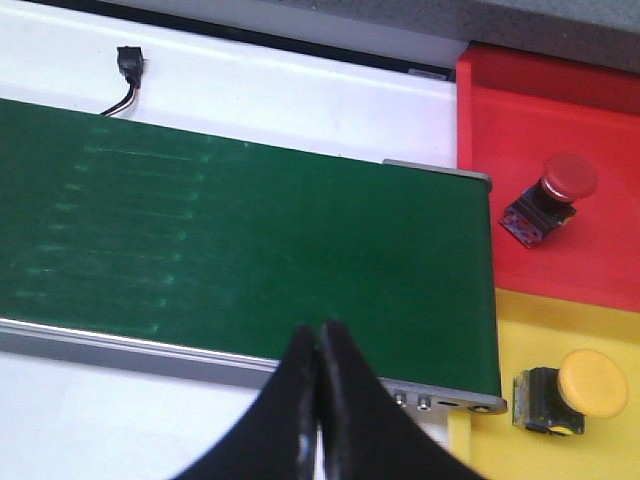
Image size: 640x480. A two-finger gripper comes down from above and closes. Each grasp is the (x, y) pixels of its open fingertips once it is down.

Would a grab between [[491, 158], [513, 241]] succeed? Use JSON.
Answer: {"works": false, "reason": "misses"}

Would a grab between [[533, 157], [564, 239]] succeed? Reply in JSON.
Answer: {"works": true}

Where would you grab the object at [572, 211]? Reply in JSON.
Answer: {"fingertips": [[518, 171], [585, 221]]}

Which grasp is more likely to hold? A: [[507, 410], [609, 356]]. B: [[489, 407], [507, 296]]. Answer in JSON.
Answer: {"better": "A", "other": "misses"}

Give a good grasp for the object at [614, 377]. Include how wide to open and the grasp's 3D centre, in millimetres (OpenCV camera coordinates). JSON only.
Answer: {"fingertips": [[541, 346], [596, 443]], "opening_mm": 60, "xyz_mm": [152, 100, 302]}

